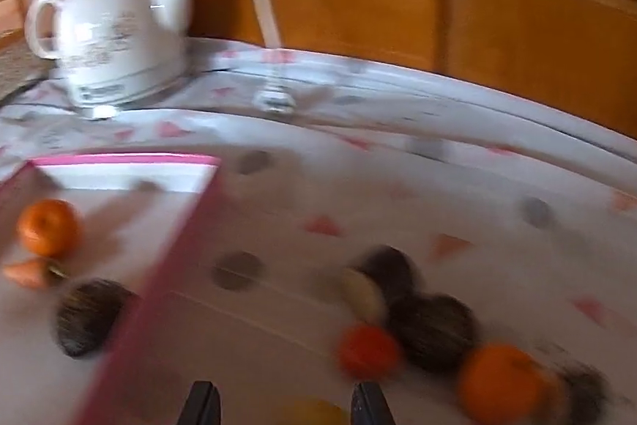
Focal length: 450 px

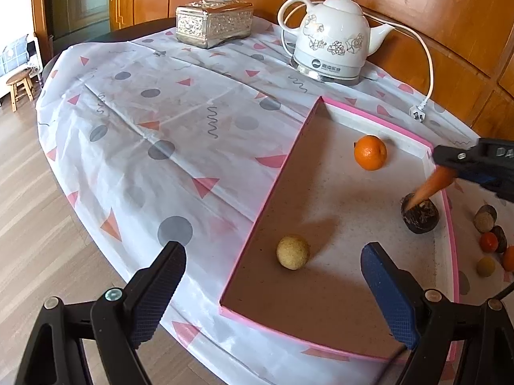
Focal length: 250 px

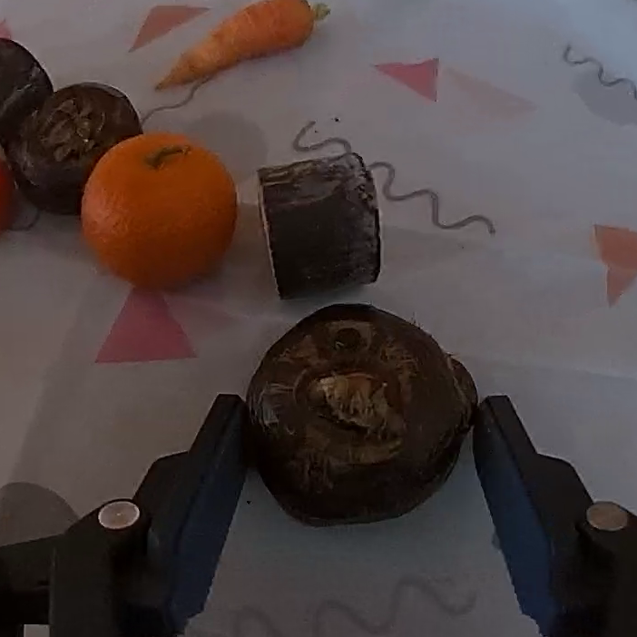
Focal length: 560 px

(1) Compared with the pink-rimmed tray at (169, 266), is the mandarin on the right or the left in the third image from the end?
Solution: Right
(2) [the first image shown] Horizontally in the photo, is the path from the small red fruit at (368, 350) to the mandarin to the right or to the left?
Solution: Right
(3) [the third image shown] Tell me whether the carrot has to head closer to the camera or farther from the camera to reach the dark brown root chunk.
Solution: Closer
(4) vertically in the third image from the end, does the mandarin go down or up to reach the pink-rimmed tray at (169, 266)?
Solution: Up
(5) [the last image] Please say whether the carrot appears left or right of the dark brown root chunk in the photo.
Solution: Left
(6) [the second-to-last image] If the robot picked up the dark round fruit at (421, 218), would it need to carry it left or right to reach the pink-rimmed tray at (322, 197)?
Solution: Left
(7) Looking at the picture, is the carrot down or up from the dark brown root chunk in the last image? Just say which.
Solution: Up
